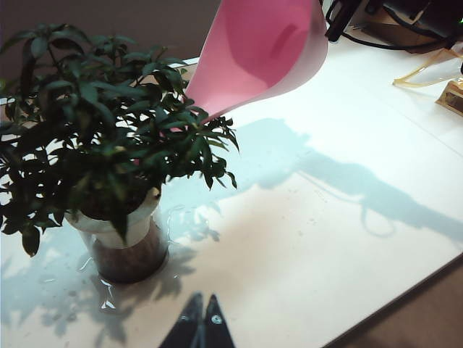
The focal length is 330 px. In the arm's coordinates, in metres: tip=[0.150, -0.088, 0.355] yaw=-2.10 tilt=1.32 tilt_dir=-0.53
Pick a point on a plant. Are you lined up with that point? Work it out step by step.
Plant: pixel (93, 138)
Going straight down, the gripper lands: below the picture
Offset right in the picture: about -0.095 m
Offset up in the picture: about 0.144 m
Picture right, in the arm's axes = (cos(yaw), sin(yaw)) = (cos(-2.10), sin(-2.10)) = (-0.505, -0.863)
Picture up, in the arm's axes = (-sin(yaw), cos(yaw)) = (0.863, -0.505)
Move = offset right * picture right + offset up * picture up = -0.095 * (-0.505, -0.863) + 0.144 * (0.863, -0.505) = (0.172, 0.009) m
Goal = tip + move = (0.150, -0.088) + (0.172, 0.009) = (0.322, -0.079) m
Distance to move = sqrt(0.172^2 + 0.009^2) = 0.172 m
Lined up (within 0.02 m)? 0.172 >= 0.02, so no
